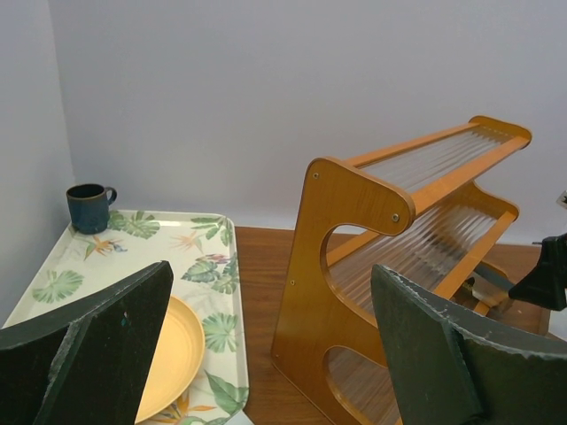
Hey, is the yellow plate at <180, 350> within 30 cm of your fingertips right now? no
